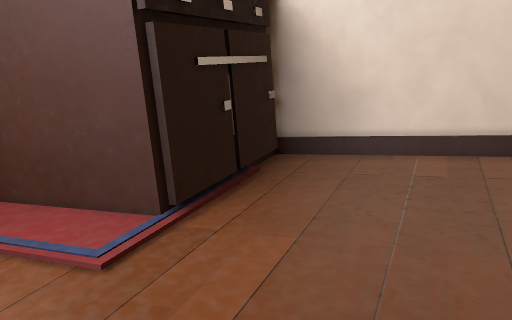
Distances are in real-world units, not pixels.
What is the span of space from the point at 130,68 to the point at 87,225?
22.68 inches

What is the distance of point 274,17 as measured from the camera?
236.5 cm

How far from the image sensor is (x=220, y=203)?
5.465 ft

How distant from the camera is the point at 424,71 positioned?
2113 mm

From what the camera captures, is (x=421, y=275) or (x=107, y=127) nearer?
(x=421, y=275)

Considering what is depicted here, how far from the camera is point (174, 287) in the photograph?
3.404 feet

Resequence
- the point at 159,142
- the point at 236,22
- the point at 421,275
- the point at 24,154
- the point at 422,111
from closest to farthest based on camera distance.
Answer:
1. the point at 421,275
2. the point at 159,142
3. the point at 24,154
4. the point at 236,22
5. the point at 422,111

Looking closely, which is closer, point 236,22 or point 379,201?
point 379,201

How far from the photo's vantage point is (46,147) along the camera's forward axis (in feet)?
5.472

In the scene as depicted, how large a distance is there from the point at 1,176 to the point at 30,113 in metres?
0.381

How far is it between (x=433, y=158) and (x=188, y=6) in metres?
1.398

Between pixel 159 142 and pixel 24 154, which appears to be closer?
pixel 159 142

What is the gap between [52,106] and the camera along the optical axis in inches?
63.02

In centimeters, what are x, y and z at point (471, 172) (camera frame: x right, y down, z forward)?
(94.2, 5.5, 180.5)

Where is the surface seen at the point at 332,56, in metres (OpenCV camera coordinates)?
(0.423, -0.572, 2.283)

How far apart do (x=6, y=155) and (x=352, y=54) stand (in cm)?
175.2

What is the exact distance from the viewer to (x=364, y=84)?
2248 millimetres

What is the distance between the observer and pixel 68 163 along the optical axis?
1.638 m

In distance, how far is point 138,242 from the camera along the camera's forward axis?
129.1 cm

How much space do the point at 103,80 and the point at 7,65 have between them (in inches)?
19.51

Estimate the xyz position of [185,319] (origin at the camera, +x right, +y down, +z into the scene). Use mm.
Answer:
(-153, 347, 899)

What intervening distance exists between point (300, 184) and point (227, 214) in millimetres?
441

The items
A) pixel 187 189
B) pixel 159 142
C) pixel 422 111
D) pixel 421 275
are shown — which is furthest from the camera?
pixel 422 111
